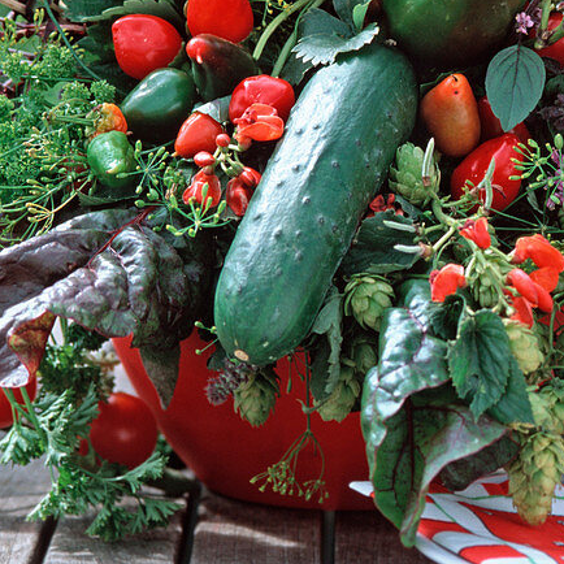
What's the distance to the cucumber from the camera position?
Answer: 72.4 centimetres
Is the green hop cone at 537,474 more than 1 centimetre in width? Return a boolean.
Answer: True
